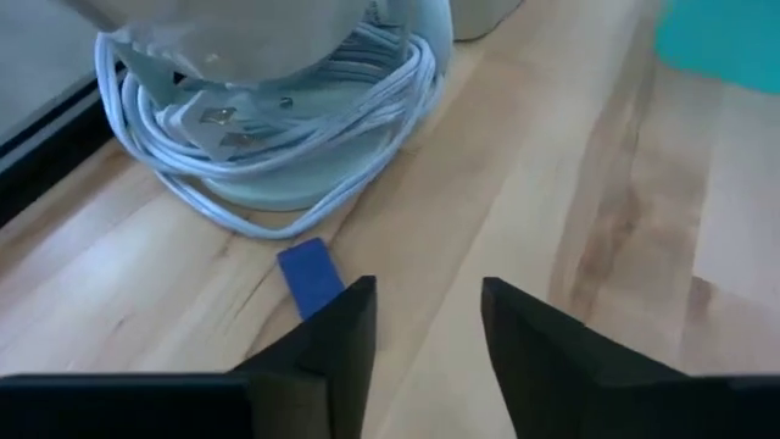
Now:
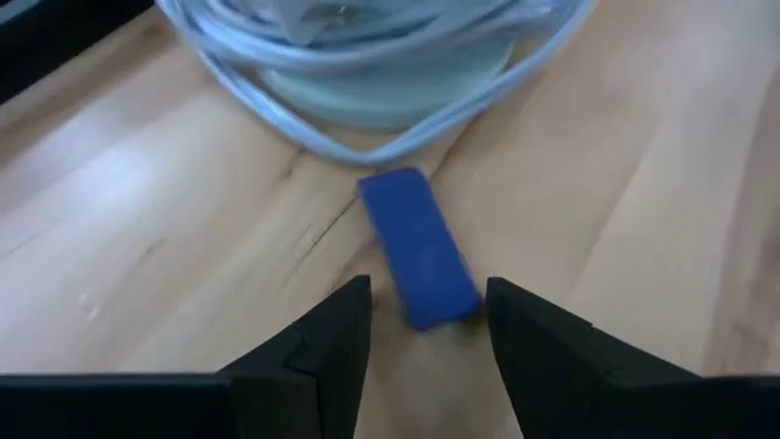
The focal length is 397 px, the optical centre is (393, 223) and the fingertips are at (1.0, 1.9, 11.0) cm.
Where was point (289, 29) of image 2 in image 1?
[211, 154]
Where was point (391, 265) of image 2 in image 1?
[300, 314]
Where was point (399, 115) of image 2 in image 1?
[303, 198]
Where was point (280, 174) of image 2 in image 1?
[218, 253]
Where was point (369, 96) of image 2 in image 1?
[279, 189]
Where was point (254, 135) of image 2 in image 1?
[197, 225]
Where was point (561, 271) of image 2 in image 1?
[429, 301]
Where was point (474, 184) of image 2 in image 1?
[365, 241]
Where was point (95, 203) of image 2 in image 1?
[78, 291]
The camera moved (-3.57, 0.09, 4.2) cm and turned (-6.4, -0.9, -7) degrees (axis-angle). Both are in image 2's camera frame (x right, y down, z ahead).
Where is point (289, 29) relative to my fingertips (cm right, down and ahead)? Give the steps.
Same point in image 1: (211, 154)
Lens distortion: small
Without the rotation = (211, 154) rotated by (6.4, 0.9, 7) degrees = (226, 86)
Parallax in x = 226 - 289 = -63 px
Pixels from centre = 226 - 393 = -167 px
Depth = (focal length * move right - pixels from centre * move ahead) / parallax = (397 * (-3.57) - (-167) * 4.2) / (-63) = (-1417.29 - (-701.4)) / (-63) = -715.89 / (-63) = 11.4 cm
Right of the camera = (x - centre x) * depth / focal length = (289 - 393) * 11.4 / 397 = -3.0 cm
Down from the camera = (y - centre y) * depth / focal length = (29 - 223) * 11.4 / 397 = -5.6 cm
Offset = (right, down, depth) - fingertips = (-3.0, -5.6, 11.4) - (1.0, 1.9, 11.0) = (-4.0, -7.5, 0.4) cm
Is that point where the fingertips would close? no
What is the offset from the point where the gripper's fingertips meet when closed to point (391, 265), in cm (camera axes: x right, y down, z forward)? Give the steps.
Same point in image 1: (300, 314)
Lens distortion: small
Without the rotation = (300, 314) rotated by (6.4, 0.9, 7) degrees = (301, 257)
Parallax in x = 301 - 391 = -90 px
Pixels from centre = 301 - 393 = -92 px
Depth = (focal length * move right - pixels from centre * move ahead) / parallax = (397 * (-3.57) - (-92) * 4.2) / (-90) = (-1417.29 - (-386.4)) / (-90) = -1030.89 / (-90) = 11.5 cm
Right of the camera = (x - centre x) * depth / focal length = (391 - 393) * 11.5 / 397 = -0.1 cm
Down from the camera = (y - centre y) * depth / focal length = (265 - 223) * 11.5 / 397 = 1.2 cm
Offset = (right, down, depth) - fingertips = (-0.1, 1.2, 11.5) - (1.0, 1.9, 11.0) = (-1.1, -0.7, 0.5) cm
Is that point where the fingertips would close? maybe
